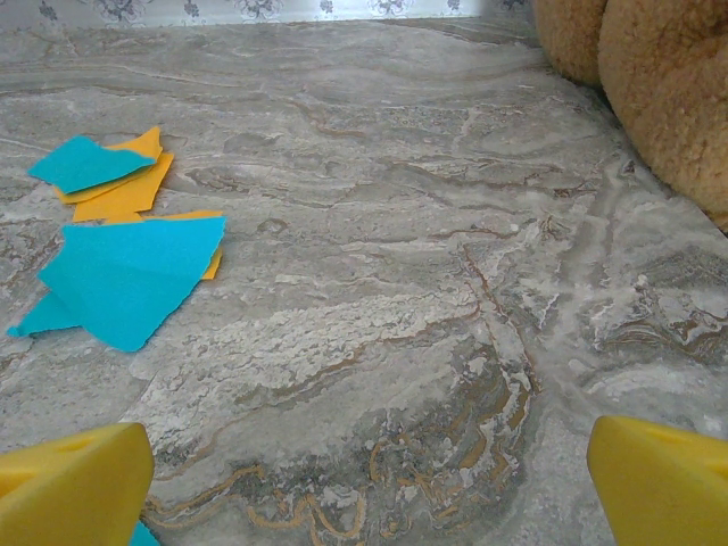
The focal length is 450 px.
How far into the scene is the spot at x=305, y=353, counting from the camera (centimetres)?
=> about 18 cm
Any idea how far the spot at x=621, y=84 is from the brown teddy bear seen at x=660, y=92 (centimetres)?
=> about 3 cm
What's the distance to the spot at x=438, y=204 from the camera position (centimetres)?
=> about 24 cm
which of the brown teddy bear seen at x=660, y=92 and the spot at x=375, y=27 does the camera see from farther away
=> the spot at x=375, y=27
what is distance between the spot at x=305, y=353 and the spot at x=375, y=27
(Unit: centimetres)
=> about 33 cm
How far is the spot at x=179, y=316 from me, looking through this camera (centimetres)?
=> about 19 cm
